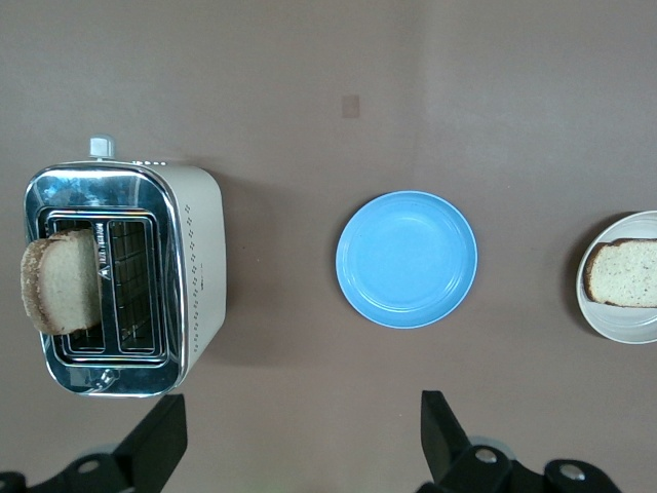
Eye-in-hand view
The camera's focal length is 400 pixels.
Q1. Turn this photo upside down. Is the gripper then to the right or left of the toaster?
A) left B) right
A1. A

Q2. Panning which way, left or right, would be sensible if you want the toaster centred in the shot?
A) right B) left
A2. B

